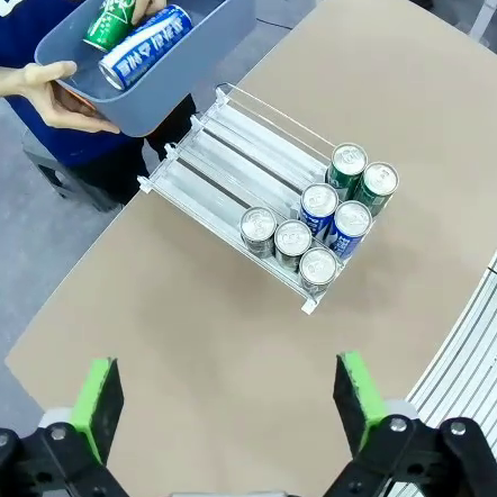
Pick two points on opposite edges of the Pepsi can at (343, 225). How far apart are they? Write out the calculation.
True size ≈ 4.8 cm
Edges: (333, 218), (361, 239)
Size in the image = √((361 - 333)² + (239 - 218)²) = 35 px
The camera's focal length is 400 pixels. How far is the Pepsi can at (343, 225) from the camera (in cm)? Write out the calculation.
Distance from the camera = focal length · true size / size in the image = 400 · 4.8 / 35 = 54.9 cm
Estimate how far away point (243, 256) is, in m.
0.682
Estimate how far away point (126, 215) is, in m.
0.727
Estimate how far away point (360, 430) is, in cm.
10.5
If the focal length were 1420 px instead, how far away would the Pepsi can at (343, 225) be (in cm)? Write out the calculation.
Distance from the camera = focal length · true size / size in the image = 1420 · 4.8 / 35 = 194.7 cm
